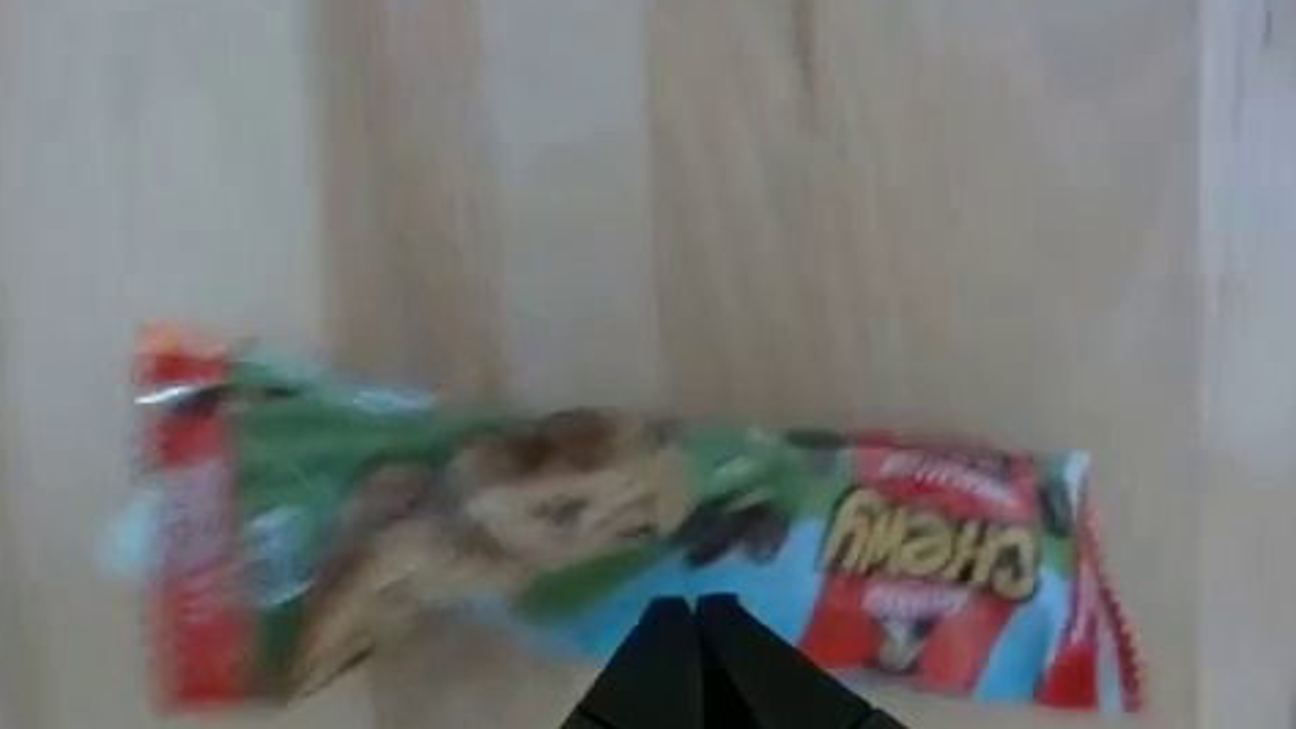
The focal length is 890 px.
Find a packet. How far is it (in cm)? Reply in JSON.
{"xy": [371, 513], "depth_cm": 11.6}
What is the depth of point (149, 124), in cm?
11.3
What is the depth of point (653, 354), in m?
0.13
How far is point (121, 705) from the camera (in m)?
0.12
